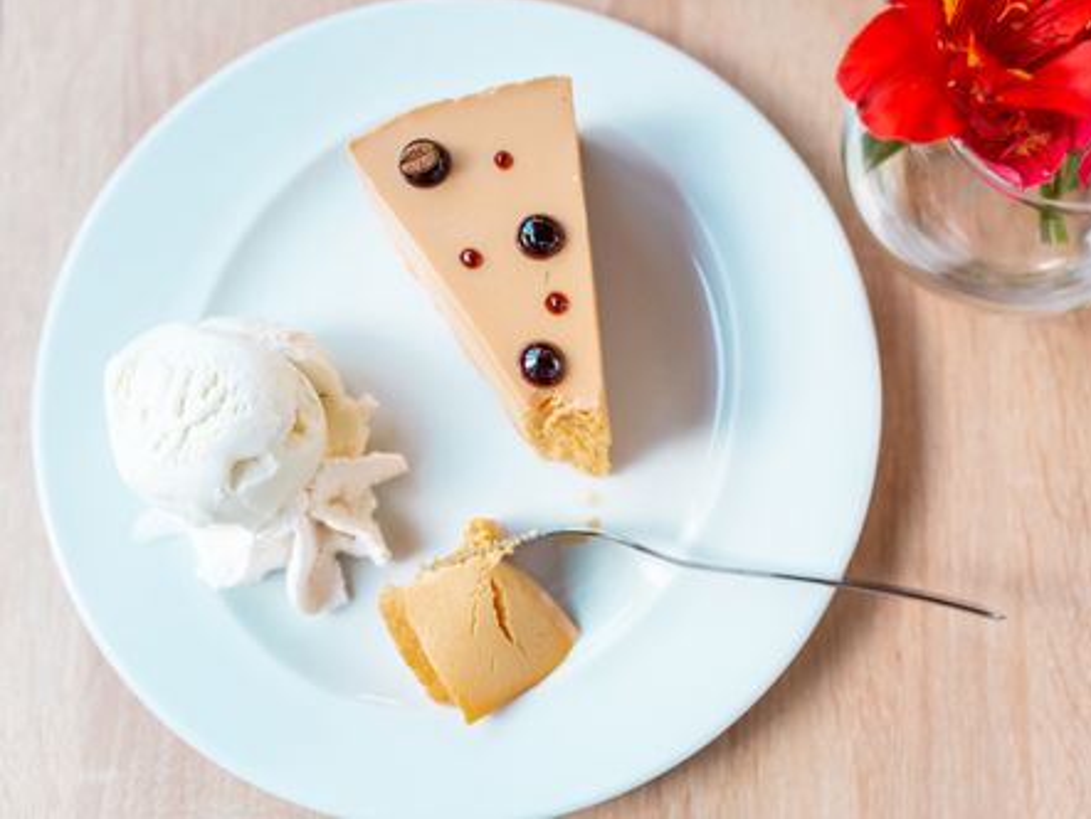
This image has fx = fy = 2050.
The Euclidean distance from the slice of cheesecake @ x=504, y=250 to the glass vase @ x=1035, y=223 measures 6.3 inches.
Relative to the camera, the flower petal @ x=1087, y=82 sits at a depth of 19.4 inches.
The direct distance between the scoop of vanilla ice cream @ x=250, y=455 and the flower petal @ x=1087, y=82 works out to 10.4 inches.
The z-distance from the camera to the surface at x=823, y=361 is 24.6 inches.
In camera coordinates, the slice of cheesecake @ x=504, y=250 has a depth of 24.8 inches.
